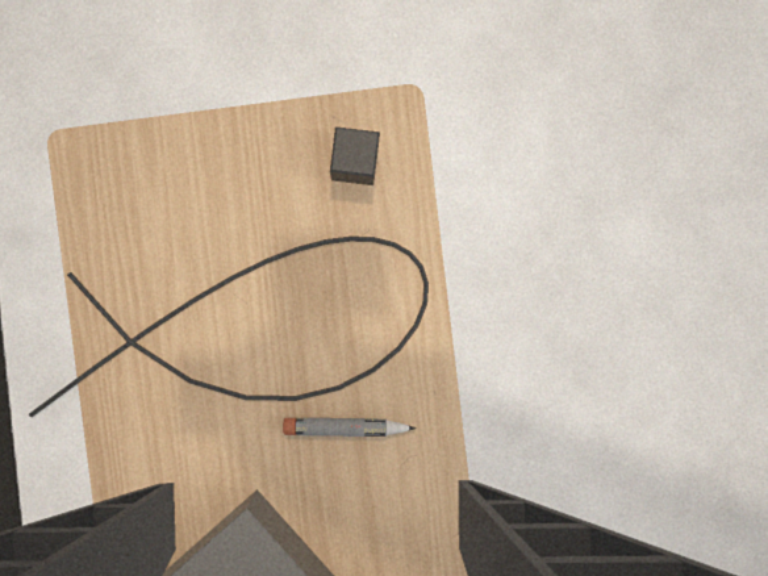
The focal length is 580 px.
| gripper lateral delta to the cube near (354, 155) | right 1 cm |
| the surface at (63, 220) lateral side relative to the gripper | left |
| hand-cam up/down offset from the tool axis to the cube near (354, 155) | up 14 cm |
